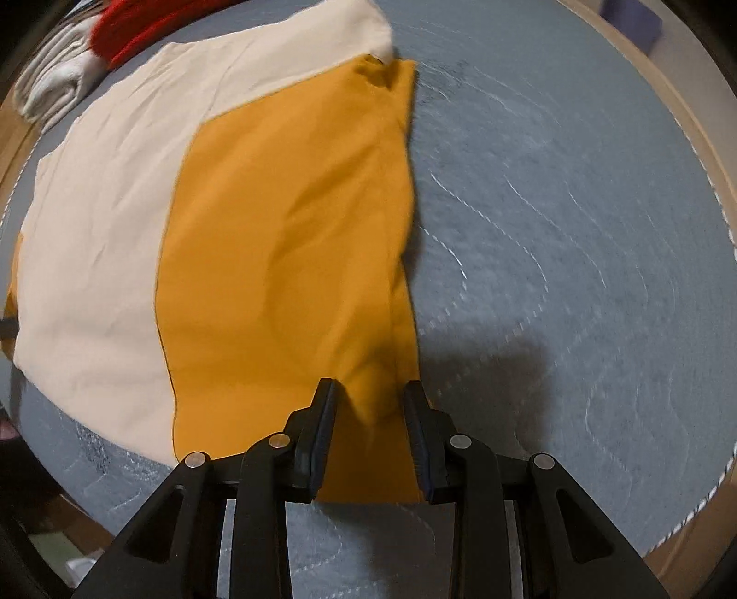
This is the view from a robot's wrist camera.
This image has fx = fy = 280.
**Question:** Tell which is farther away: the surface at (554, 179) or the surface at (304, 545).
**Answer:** surface at (554, 179)

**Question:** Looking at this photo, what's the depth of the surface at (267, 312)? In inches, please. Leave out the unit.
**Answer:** 5.4

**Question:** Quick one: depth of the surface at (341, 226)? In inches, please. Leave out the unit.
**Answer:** 5.7

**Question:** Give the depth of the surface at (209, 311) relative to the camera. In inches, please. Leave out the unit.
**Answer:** 5.5

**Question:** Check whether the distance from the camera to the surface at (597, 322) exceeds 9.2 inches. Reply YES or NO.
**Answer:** NO

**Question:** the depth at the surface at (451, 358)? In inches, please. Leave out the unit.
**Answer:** 5.8

